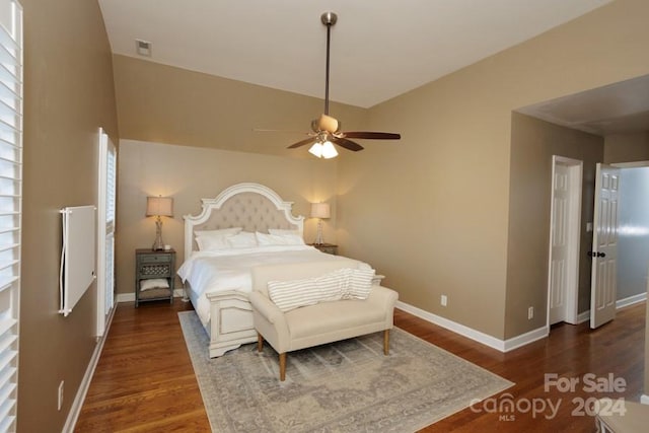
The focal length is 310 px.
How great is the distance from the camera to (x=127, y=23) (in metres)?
2.93

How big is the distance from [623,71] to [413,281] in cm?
300

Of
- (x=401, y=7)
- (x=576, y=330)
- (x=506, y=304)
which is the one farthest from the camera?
(x=576, y=330)

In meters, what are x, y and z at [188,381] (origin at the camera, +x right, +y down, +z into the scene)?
(-1.13, 1.36, 2.60)

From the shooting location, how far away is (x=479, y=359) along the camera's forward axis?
3098mm

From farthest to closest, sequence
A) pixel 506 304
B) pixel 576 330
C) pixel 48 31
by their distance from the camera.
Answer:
pixel 576 330
pixel 506 304
pixel 48 31

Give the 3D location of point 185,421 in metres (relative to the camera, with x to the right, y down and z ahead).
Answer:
(-0.94, 1.38, 2.12)

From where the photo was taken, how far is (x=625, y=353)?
10.8ft

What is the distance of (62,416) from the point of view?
1839 millimetres

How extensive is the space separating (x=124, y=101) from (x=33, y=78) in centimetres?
302

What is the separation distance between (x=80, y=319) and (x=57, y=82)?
5.24 feet

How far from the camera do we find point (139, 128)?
4.41 meters

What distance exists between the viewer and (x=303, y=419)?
2.16m

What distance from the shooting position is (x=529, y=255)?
3.49 meters

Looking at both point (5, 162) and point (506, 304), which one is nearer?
point (5, 162)

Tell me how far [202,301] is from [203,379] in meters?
0.80

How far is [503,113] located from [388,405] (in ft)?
9.83

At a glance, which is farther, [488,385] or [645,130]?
[645,130]

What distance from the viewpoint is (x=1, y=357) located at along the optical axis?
107cm

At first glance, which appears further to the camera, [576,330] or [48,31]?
[576,330]

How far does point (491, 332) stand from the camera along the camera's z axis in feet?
11.1

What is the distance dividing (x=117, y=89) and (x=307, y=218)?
3437 millimetres

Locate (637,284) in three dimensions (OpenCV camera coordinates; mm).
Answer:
(5067, 1100, 5094)
